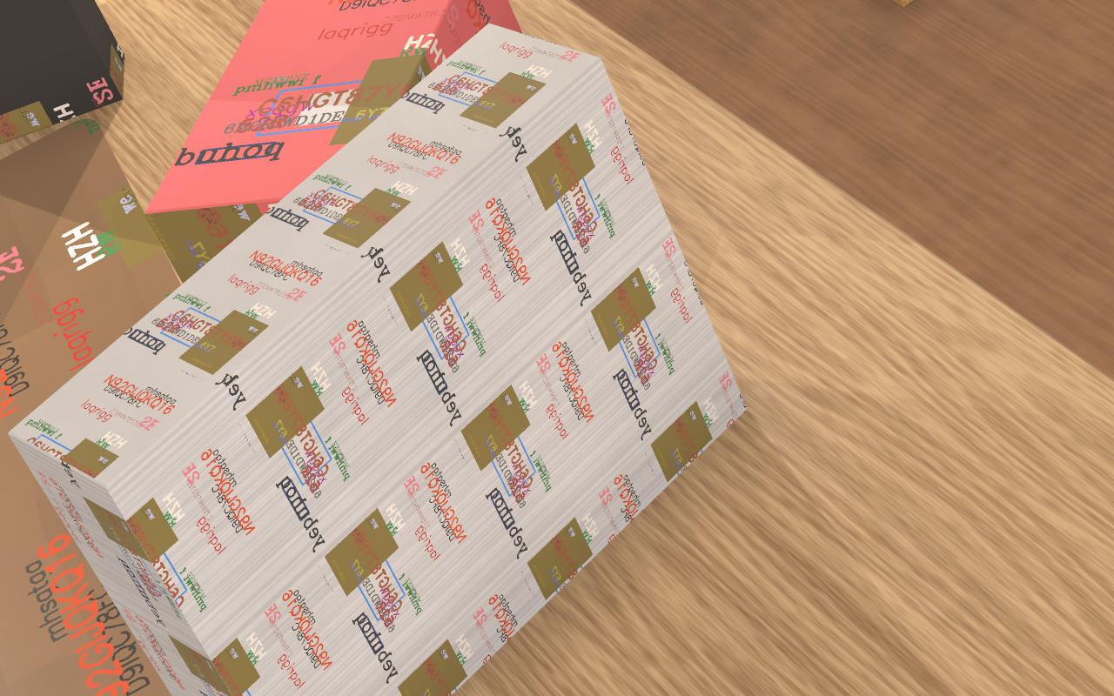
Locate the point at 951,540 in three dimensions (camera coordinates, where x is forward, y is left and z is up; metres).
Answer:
(1.011, -0.133, -0.065)

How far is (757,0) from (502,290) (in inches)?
77.67

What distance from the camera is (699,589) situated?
103.6 centimetres

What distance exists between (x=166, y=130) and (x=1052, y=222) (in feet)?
4.190

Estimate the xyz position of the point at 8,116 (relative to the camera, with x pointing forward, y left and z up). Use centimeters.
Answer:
(142.9, 26.2, 11.1)

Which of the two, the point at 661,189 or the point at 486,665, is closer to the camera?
the point at 486,665

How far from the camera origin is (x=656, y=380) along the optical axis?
106.2 centimetres

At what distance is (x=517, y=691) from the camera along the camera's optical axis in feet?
3.378

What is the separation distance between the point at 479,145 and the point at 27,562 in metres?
0.308

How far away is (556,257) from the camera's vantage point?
101.3 cm

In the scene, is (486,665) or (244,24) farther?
(244,24)

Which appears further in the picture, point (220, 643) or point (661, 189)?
point (661, 189)

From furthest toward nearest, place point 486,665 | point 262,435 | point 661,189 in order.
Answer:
point 661,189 → point 486,665 → point 262,435

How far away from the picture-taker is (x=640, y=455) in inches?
42.03

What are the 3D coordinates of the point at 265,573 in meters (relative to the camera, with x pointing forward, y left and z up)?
(0.966, 0.094, -0.073)

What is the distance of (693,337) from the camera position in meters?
1.069

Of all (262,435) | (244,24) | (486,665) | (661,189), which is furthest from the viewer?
(244,24)

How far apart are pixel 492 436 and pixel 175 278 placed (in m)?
0.321

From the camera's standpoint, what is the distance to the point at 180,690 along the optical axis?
3.338 feet

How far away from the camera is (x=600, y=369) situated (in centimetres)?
104.2

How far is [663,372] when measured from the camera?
1064mm

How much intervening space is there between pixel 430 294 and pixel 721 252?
224mm

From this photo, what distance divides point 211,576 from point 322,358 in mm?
78
